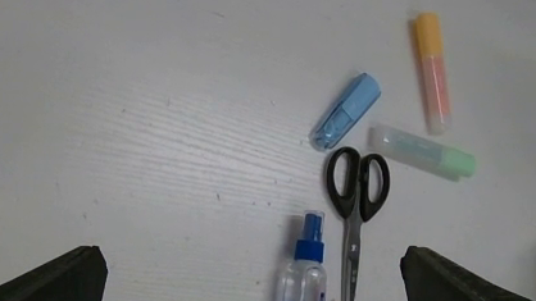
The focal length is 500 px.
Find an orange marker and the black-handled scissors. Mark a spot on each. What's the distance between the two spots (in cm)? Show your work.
Orange marker: pixel (427, 27), depth: about 48.5 cm
Black-handled scissors: pixel (353, 204), depth: about 43.3 cm
Gap in the image plane: about 19.0 cm
Depth gap = 48.5 - 43.3 = 5.2 cm
Straight-line distance = sqrt(gap in the image plane^2 + depth gap^2) = sqrt(19.0^2 + 5.2^2) = 19.7 cm
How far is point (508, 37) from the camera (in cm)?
56.6
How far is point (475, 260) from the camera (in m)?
0.503
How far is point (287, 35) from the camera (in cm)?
42.8
